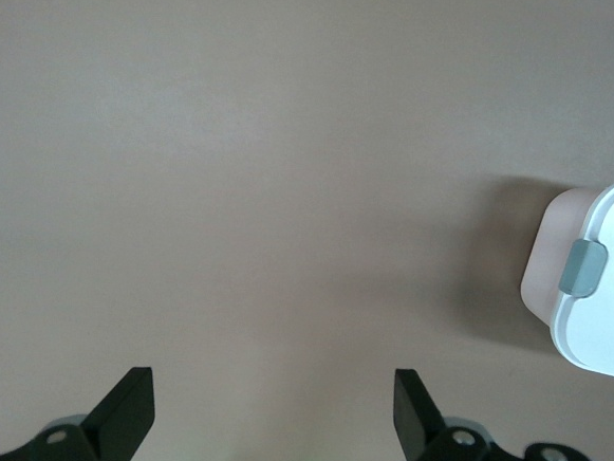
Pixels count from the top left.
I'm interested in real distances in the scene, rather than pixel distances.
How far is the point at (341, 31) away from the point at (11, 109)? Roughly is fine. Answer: 492 millimetres
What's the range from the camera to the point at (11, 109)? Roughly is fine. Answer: 588 millimetres
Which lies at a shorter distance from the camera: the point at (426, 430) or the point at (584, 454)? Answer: the point at (426, 430)
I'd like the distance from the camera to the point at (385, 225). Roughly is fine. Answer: 614 millimetres
